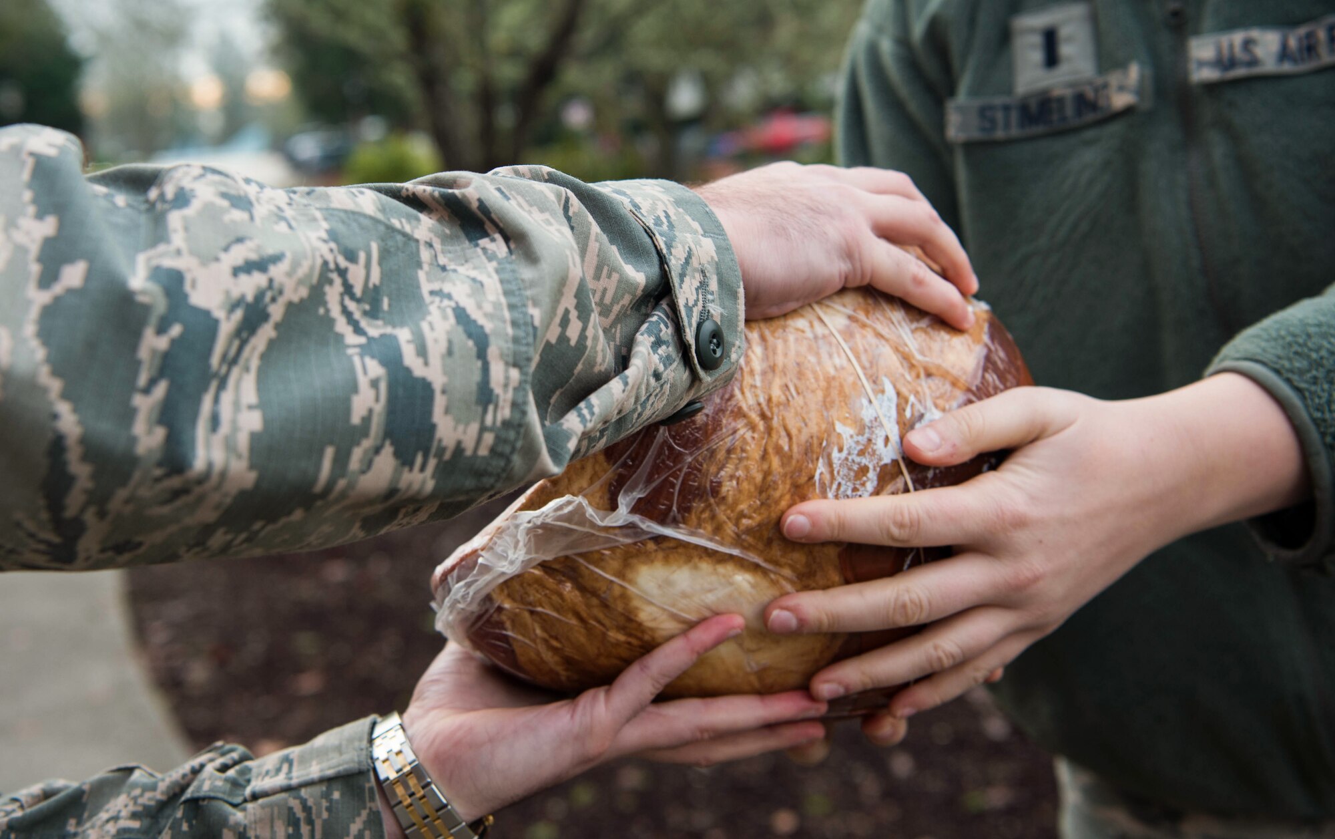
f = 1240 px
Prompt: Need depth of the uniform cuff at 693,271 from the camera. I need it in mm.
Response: The camera is 527mm from the uniform cuff at 693,271.

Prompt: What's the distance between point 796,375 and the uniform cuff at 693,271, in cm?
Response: Looks like 9.0cm.

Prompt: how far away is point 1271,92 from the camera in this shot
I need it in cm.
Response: Point 1271,92 sits about 66.8cm away.

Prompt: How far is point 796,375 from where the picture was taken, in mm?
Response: It's about 589mm away.

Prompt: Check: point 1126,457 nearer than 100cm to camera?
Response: Yep.

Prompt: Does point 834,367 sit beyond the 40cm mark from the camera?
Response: Yep.

